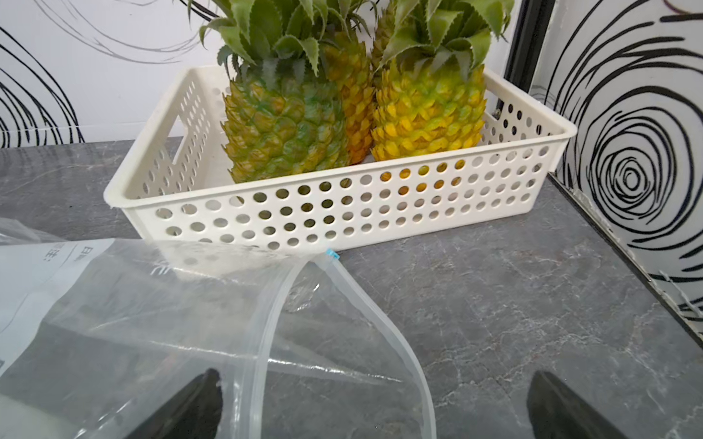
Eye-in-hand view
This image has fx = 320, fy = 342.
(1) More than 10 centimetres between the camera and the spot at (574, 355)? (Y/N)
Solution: Y
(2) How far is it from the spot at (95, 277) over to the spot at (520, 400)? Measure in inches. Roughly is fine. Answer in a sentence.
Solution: Measured point to point, the spot at (95, 277) and the spot at (520, 400) are 10 inches apart.
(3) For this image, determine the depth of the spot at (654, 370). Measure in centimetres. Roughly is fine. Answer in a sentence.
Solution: From the viewpoint of this photo, the spot at (654, 370) is 19 centimetres away.
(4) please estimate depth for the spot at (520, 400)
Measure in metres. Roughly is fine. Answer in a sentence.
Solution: Looking through the camera, the spot at (520, 400) is about 0.19 metres away.
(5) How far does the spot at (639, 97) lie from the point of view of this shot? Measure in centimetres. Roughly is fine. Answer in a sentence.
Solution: The spot at (639, 97) is at a depth of 28 centimetres.
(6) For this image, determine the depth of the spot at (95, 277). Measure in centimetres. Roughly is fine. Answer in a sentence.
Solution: The spot at (95, 277) appears at a camera distance of 20 centimetres.
